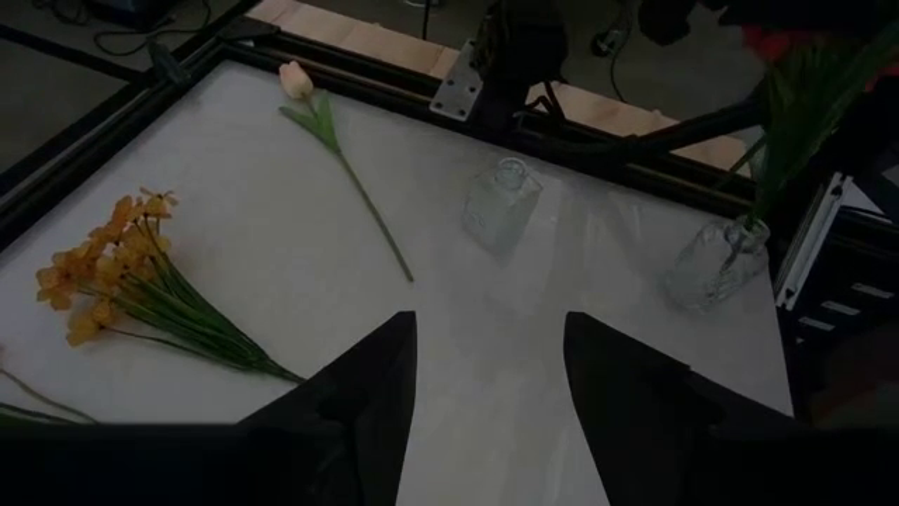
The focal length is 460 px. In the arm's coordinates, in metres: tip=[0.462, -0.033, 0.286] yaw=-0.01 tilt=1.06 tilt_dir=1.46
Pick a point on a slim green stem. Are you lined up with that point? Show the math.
Slim green stem: at (30, 391)
Spot straight below the gripper: below the image
Offset right in the image ≈ -0.276 m
Offset up in the image ≈ 0.081 m
Image right, in the arm's axes = (cos(yaw), sin(yaw)) = (cos(-0.01), sin(-0.01)) = (1.000, -0.010)
Image up, in the arm's axes = (-sin(yaw), cos(yaw)) = (0.010, 1.000)
Move = offset right × image right + offset up × image up = -0.276 × (1.000, -0.010) + 0.081 × (0.010, 1.000) = (-0.275, 0.084) m
Target = tip + move = (0.462, -0.033) + (-0.275, 0.084) = (0.187, 0.051) m
Distance to move = √((-0.275)² + 0.084²) = 0.288 m
Lined up (within 0.02 m)? 0.288 ≥ 0.02, so no
